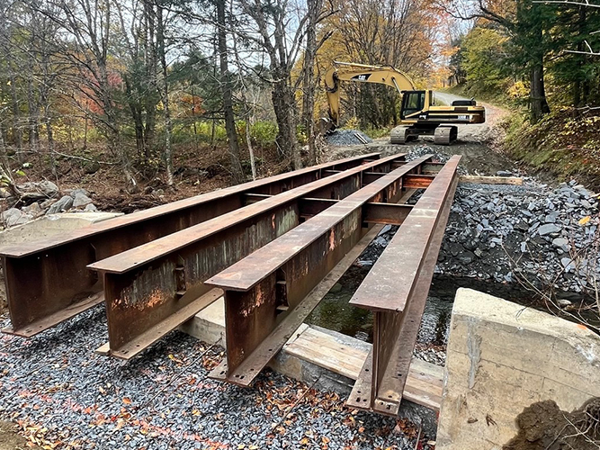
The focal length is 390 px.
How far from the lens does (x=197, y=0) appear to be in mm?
13010

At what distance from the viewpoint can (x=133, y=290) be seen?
2.86m

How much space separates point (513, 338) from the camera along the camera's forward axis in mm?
2097

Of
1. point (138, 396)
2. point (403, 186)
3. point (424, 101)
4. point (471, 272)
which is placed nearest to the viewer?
point (138, 396)

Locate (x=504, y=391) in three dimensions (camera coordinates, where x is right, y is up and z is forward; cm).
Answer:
(114, -93, 217)

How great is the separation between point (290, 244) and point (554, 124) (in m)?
12.2

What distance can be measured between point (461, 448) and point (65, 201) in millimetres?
12478

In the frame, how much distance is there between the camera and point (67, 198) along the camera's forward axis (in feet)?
38.7

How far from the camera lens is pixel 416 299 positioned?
3.13 m

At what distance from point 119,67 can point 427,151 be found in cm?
1371

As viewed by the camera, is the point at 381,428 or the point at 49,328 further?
the point at 49,328

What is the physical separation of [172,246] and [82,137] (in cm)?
2199

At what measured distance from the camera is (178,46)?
13069 mm

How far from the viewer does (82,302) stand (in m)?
3.51

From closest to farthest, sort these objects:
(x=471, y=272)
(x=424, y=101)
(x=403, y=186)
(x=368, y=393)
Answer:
1. (x=368, y=393)
2. (x=403, y=186)
3. (x=471, y=272)
4. (x=424, y=101)

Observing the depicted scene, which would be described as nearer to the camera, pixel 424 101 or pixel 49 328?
pixel 49 328

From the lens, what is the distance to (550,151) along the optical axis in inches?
421

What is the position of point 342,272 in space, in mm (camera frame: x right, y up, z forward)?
(423, -473, 3880)

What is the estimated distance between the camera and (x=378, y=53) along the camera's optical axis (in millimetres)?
24889

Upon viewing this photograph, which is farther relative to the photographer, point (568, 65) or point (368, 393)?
point (568, 65)

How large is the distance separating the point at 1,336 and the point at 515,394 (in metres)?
4.25

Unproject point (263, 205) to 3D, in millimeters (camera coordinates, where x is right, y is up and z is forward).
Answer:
(-410, 215, 4291)

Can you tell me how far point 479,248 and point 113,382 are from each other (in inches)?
306
